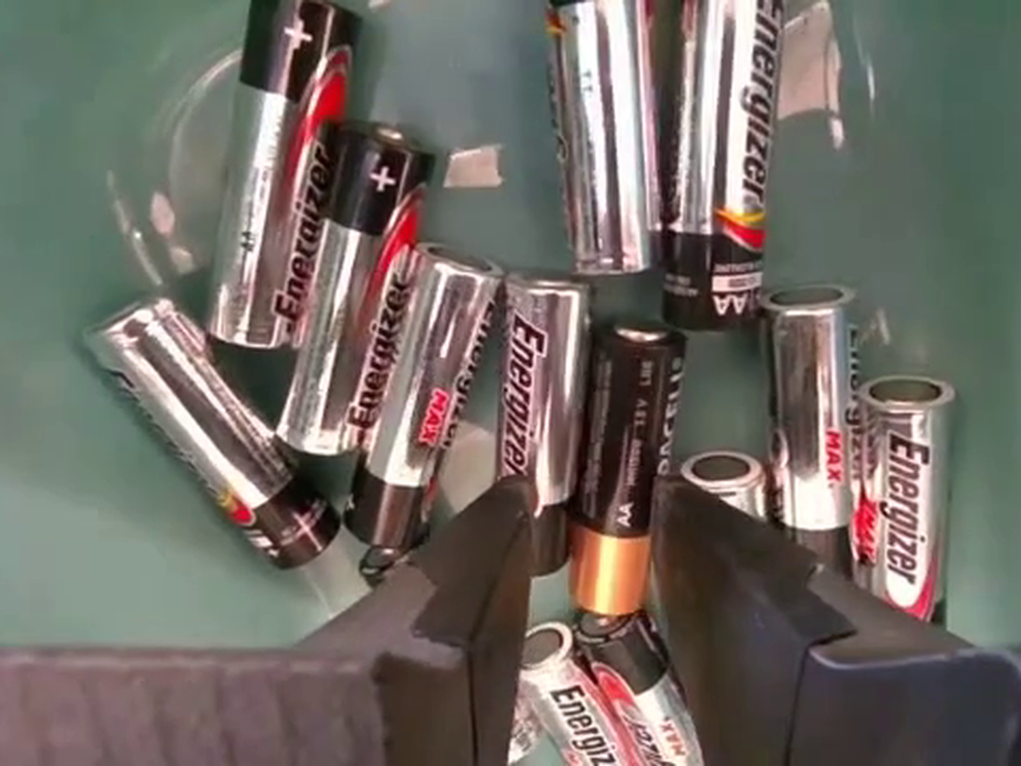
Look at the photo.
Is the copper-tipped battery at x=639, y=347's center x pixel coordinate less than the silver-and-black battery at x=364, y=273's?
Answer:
No.
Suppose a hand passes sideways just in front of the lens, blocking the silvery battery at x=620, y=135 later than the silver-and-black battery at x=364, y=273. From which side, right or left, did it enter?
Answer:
Left.
